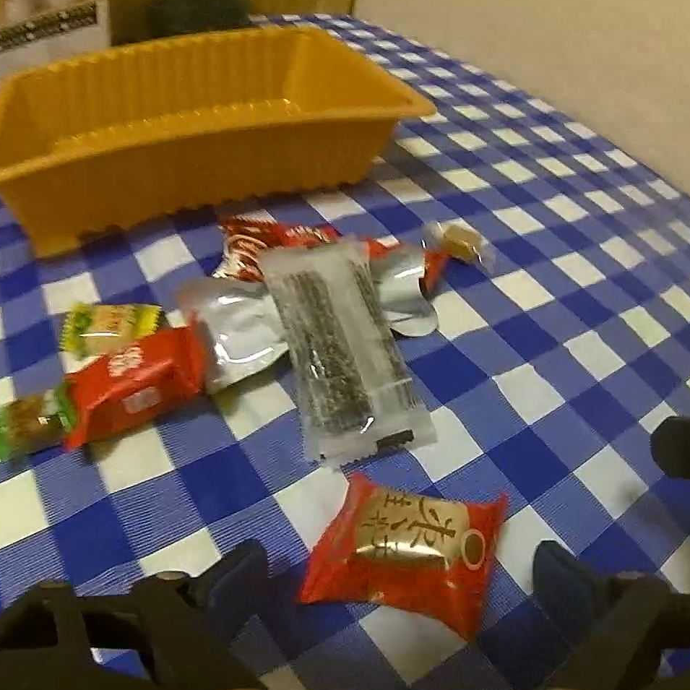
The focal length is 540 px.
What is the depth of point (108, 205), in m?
0.25
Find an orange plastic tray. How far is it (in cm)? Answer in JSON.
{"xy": [118, 138], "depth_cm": 21.1}
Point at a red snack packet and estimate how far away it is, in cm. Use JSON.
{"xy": [395, 548], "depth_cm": 15.7}
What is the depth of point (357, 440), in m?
0.20
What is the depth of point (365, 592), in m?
0.16
